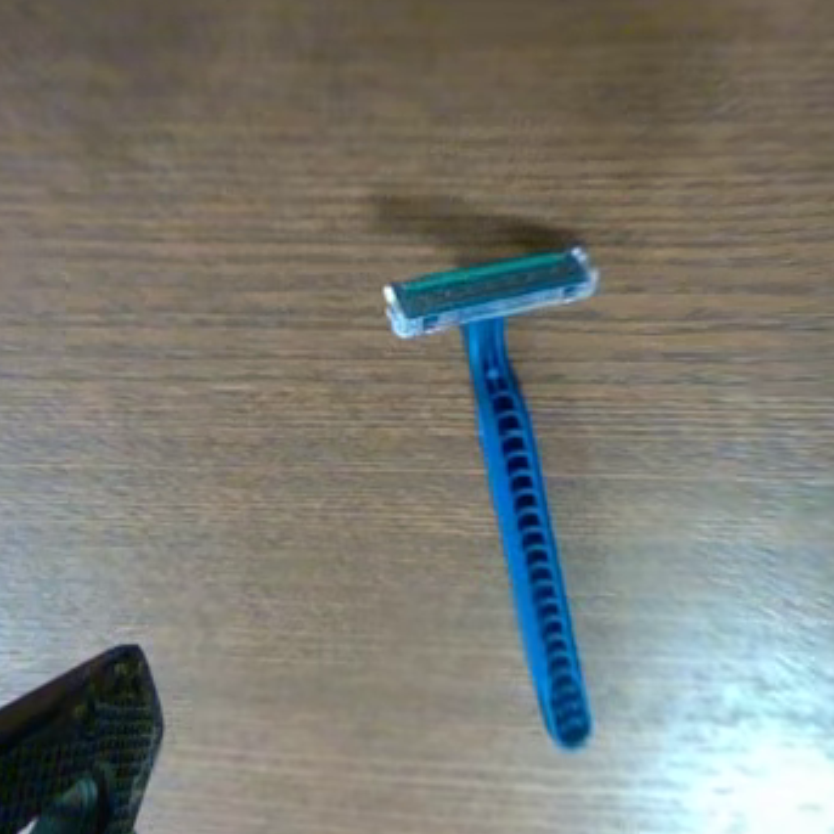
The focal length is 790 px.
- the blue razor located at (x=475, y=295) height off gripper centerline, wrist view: Up: 23 mm.
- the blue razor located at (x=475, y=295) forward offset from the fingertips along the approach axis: 86 mm.
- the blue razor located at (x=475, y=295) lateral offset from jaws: Left: 13 mm.
